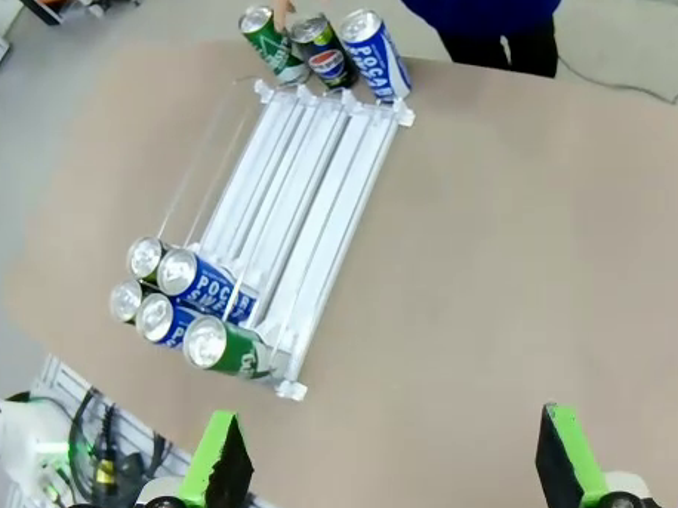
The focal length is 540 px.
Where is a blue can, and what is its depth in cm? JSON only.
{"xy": [188, 277], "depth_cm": 52.0}
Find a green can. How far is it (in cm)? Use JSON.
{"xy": [221, 347], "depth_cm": 48.2}
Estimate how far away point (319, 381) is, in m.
0.596
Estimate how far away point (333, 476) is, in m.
0.554
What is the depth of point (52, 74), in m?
2.589
